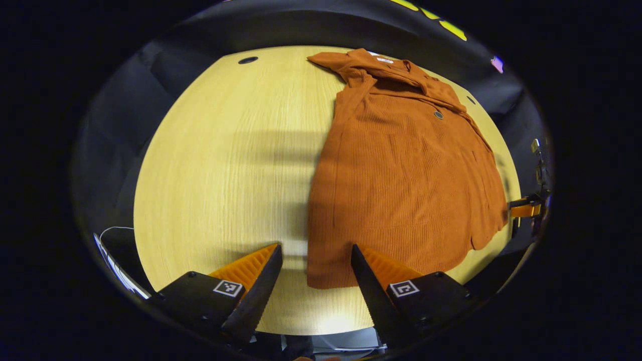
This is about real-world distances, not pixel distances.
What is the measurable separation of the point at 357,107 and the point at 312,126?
0.241 feet

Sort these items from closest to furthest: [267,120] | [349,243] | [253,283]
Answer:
1. [253,283]
2. [349,243]
3. [267,120]

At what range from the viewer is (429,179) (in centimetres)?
16.9

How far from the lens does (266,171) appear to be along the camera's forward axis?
6.54 inches

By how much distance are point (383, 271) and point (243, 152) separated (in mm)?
193

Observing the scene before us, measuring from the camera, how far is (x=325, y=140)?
0.607 feet

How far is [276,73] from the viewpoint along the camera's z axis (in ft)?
0.746

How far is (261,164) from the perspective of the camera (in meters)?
0.168

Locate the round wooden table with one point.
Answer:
(225,166)

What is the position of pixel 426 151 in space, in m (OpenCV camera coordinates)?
(0.148, -0.052, 0.180)

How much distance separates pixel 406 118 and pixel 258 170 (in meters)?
0.219

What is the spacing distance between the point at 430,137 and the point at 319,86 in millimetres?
198

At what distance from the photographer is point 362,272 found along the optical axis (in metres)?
0.105

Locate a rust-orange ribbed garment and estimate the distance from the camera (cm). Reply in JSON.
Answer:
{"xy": [406, 170], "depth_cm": 17.0}

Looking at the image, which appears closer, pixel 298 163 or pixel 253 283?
pixel 253 283

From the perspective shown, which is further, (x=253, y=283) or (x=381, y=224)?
(x=381, y=224)

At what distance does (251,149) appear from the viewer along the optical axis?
173mm

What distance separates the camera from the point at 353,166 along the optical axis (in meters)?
0.167

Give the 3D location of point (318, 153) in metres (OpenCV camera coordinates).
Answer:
(0.000, -0.041, 0.179)
